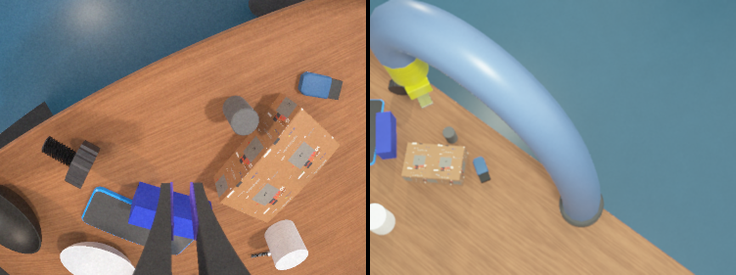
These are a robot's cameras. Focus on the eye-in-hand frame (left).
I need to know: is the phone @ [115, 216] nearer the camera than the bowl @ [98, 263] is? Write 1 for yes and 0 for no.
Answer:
1
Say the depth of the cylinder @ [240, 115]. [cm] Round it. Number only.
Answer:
19
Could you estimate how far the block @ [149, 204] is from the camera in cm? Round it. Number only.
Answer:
24
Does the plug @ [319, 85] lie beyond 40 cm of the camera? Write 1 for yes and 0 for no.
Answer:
0
